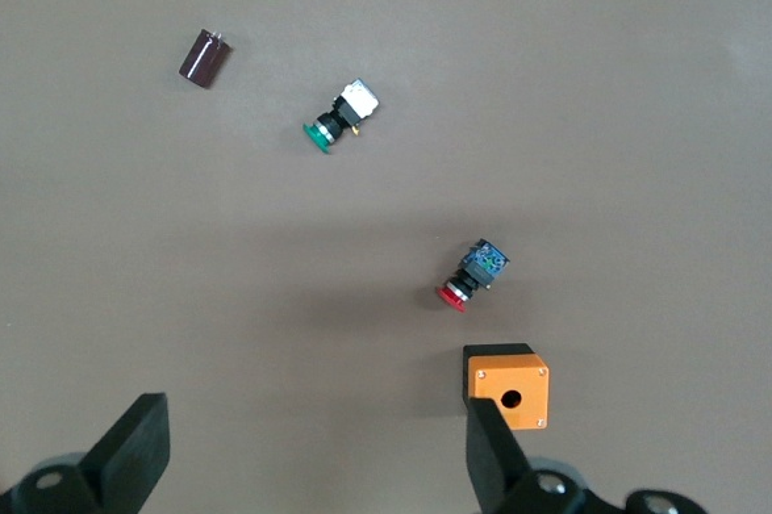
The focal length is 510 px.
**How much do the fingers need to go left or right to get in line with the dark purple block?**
5.3 inches to the left

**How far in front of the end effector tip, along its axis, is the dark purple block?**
roughly 14.6 inches

